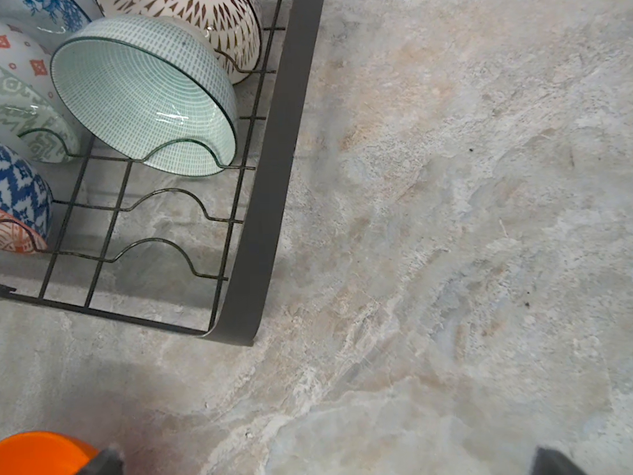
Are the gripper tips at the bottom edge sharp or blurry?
Blurry and out of focus.
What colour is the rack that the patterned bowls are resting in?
The rack is a dark grey or black colour.
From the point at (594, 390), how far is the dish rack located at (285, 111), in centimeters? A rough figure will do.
about 23 cm
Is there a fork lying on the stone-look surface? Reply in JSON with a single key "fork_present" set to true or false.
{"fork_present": false}
